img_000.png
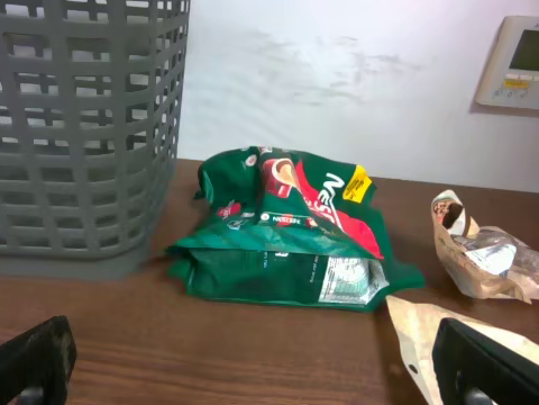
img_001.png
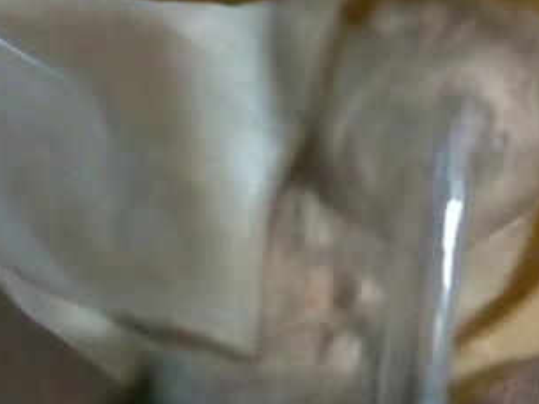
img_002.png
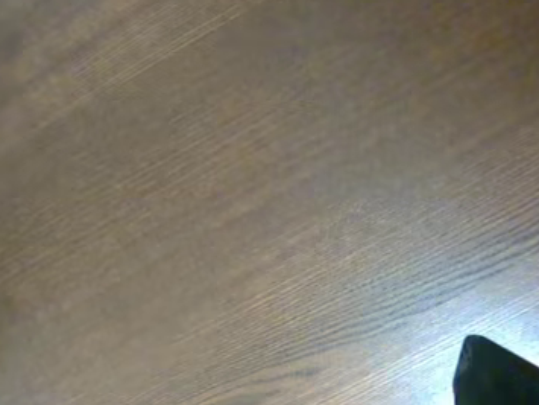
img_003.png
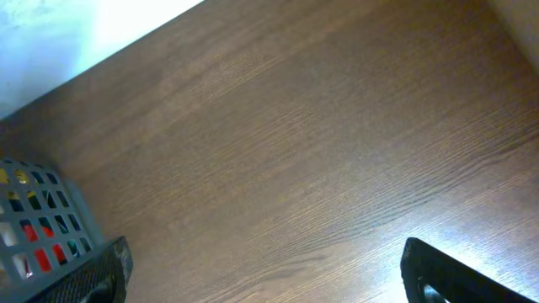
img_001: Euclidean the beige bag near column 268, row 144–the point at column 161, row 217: 1.0 in
